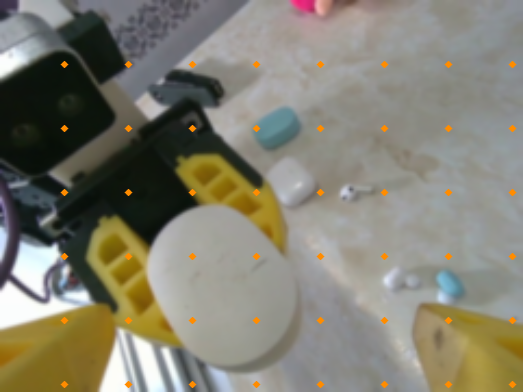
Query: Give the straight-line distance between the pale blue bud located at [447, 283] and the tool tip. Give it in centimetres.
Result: 21.3 centimeters
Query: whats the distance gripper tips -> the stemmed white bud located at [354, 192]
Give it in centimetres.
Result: 24.9 centimeters
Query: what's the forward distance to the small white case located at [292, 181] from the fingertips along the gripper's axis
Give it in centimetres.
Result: 25.7 centimeters
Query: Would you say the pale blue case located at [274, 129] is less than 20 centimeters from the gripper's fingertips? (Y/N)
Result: N
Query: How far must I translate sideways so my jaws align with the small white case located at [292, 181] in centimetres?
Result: 3.4 centimeters to the right
